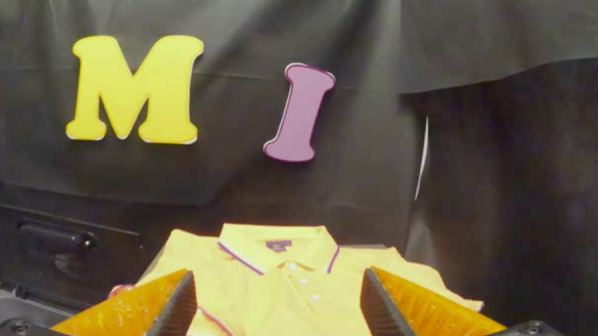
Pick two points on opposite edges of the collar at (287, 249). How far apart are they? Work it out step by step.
True size ≈ 17.3 cm
Edges: (220, 248), (338, 251)
Size in the image = sqrt((338 - 220)^2 + (251 - 248)^2) = 118 px
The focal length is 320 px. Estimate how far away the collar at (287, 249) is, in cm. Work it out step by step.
Distance from the camera = focal length * true size / size in the image = 320 * 17.3 / 118 = 46.9 cm
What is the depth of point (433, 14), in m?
0.771
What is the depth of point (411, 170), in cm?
86.3
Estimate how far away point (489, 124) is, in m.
0.629
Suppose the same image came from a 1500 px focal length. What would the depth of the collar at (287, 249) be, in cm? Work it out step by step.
Distance from the camera = focal length * true size / size in the image = 1500 * 17.3 / 118 = 219.9 cm
